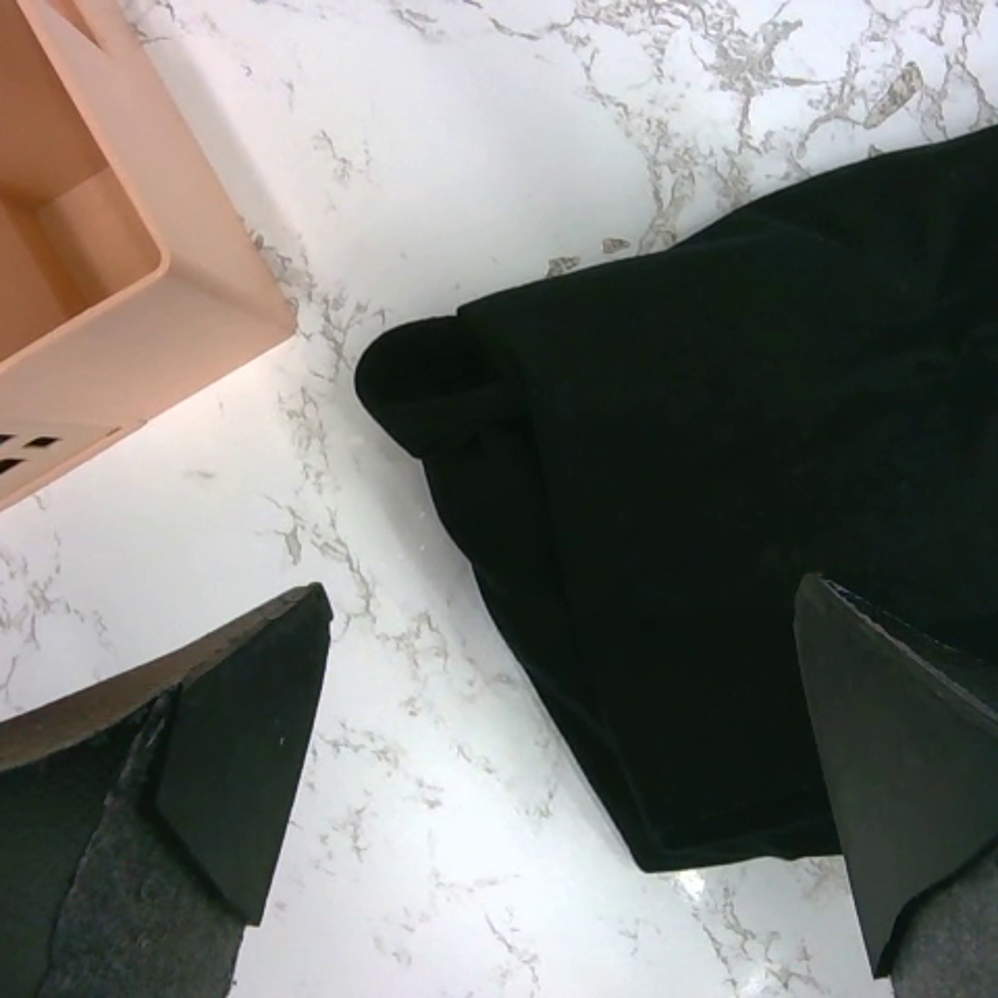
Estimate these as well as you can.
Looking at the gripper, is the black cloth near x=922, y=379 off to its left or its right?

right

